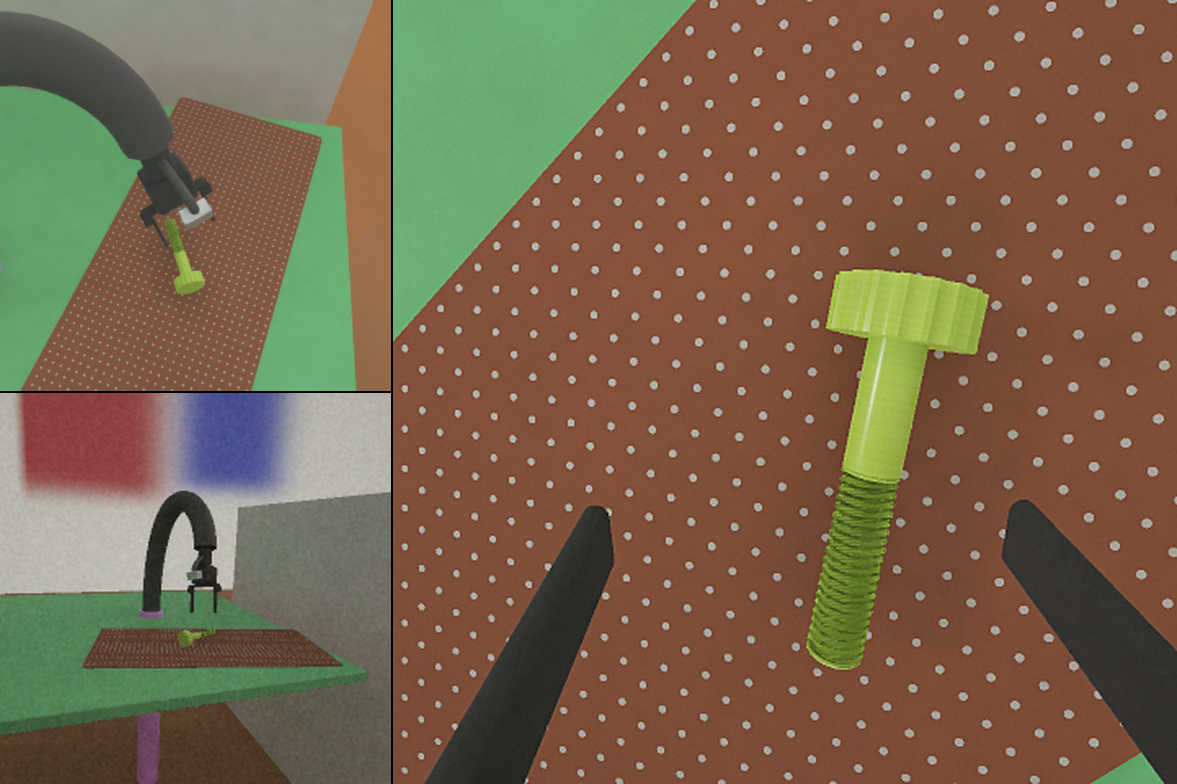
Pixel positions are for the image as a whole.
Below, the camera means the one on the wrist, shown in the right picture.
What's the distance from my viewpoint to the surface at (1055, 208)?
around 0.182 meters
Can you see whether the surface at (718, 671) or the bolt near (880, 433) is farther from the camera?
the surface at (718, 671)
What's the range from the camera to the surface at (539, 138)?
around 0.209 meters
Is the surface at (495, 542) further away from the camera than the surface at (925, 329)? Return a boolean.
true
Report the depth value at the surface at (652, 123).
around 0.200 meters
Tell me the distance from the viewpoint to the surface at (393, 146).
around 0.219 meters
